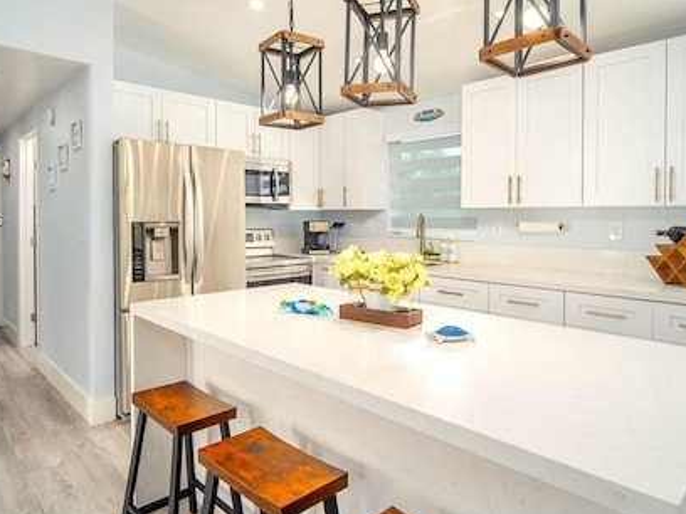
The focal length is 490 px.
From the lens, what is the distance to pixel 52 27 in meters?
2.85

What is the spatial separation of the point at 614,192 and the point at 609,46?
0.96m

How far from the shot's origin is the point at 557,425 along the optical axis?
39.0 inches

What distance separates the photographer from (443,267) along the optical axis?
3558 millimetres

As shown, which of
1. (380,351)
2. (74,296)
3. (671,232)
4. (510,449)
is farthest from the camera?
(74,296)

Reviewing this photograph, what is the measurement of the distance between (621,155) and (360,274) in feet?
6.65

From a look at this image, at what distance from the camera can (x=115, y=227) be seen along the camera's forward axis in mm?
3221

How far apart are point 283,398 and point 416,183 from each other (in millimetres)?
2963

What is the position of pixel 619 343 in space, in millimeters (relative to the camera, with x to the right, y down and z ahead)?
(862, 264, 1592)

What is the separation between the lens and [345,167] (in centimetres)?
455

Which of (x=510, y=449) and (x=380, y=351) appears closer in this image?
(x=510, y=449)

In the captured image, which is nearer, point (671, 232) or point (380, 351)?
point (380, 351)

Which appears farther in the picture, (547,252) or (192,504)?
(547,252)

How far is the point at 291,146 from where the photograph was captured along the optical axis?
4580 millimetres

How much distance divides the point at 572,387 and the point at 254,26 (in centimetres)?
316

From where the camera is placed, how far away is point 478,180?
3.53m

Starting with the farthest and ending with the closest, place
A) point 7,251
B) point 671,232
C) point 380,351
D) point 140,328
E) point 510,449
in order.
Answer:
point 7,251, point 671,232, point 140,328, point 380,351, point 510,449

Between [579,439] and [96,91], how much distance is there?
3275mm

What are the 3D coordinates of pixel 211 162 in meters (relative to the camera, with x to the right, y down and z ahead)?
(-0.97, -0.70, 3.52)

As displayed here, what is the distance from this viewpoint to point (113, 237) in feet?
10.6

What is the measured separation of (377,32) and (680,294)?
201 cm

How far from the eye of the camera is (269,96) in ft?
13.6

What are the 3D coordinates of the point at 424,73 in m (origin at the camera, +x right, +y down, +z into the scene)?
(0.63, -1.43, 3.73)
